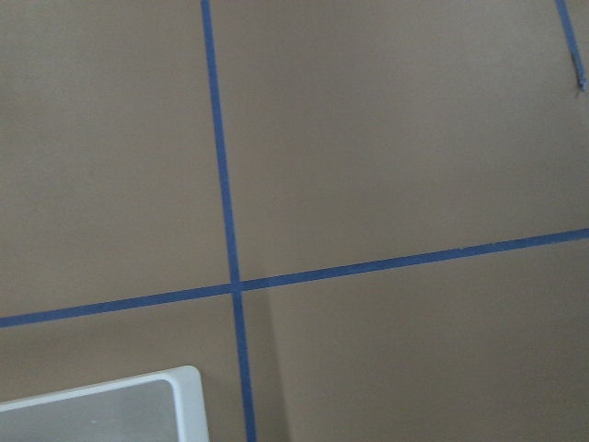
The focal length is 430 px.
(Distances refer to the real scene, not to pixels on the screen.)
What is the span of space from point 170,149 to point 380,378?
1.059 ft

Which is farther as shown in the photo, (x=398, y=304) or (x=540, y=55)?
(x=540, y=55)

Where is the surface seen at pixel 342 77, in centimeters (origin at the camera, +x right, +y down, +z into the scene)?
(5.3, -16.2, 47.8)

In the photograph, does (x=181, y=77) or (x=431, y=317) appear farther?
(x=181, y=77)

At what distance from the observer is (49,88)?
1.563 ft

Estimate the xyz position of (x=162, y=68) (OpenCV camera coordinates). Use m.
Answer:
(-0.149, -0.174, 0.480)

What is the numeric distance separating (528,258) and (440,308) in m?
0.11

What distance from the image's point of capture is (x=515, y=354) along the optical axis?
0.43m

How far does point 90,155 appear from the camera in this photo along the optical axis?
1.520 feet

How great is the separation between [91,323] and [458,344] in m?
0.37

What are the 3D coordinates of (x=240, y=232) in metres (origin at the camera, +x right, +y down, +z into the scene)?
(-0.057, 0.009, 0.448)

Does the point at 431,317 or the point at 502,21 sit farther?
the point at 502,21

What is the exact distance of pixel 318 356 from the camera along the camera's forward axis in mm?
426

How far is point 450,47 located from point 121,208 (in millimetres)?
405

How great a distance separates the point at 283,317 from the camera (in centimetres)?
43.3

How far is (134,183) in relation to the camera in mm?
458

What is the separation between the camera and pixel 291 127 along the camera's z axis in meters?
0.47

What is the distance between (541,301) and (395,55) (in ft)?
1.00

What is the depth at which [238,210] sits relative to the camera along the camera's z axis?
0.45m

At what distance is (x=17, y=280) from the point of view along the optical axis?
0.44m

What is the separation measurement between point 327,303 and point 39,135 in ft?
1.18
